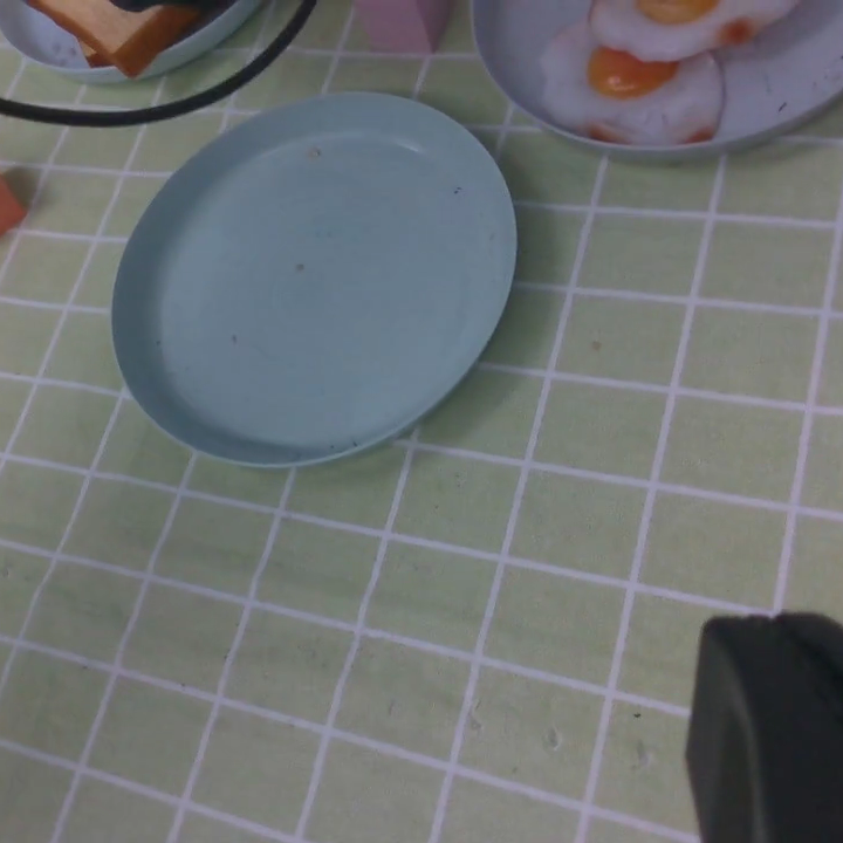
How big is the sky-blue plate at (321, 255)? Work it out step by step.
Actual span ≈ 18.5 cm
Edge pixels: (165, 430), (465, 130)
Span in pixels = √((465 - 165)² + (430 - 130)²) = 424 px
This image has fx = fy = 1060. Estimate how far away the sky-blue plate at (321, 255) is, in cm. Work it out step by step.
Depth = focal length · actual span / span in pixels = 1060 · 18.5 / 424 = 46.2 cm
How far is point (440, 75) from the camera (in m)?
0.50
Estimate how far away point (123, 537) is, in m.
0.46
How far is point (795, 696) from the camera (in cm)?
8.7
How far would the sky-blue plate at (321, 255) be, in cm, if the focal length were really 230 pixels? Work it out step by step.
Depth = focal length · actual span / span in pixels = 230 · 18.5 / 424 = 10.0 cm
